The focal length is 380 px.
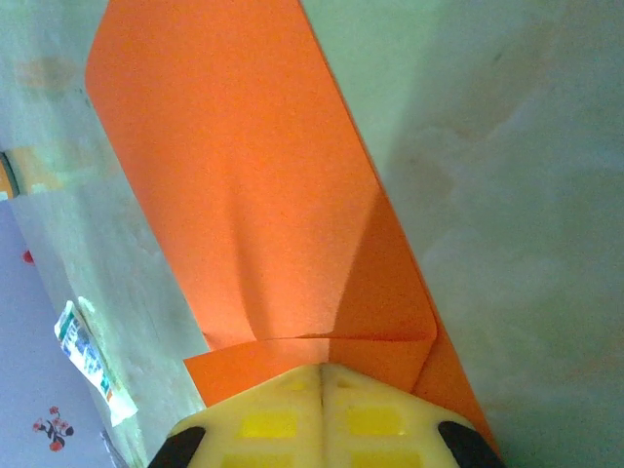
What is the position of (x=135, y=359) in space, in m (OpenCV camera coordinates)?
(-0.120, 0.083, 0.252)

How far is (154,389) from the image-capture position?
9.44 inches

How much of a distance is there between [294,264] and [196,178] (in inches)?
1.71

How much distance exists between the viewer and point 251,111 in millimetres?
83

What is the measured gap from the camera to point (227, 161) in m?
0.096

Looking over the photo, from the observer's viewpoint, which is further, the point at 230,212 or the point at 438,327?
the point at 230,212

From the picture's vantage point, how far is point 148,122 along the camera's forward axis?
12.2 centimetres

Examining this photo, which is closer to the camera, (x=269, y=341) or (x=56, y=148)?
(x=269, y=341)

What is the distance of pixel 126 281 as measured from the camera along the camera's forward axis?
204 millimetres

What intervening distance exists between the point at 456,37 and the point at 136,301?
20.3 centimetres

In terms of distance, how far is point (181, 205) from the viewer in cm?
12.3

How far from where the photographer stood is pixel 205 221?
0.377 ft

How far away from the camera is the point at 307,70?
0.224 ft

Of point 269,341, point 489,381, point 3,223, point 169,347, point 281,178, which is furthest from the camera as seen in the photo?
point 3,223

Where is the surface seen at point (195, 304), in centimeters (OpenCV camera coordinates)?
(-4.5, 2.6, 14.2)

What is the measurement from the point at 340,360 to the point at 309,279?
2.0cm

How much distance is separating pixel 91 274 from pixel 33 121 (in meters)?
0.108

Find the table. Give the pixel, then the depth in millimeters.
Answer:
(507, 195), 51 millimeters
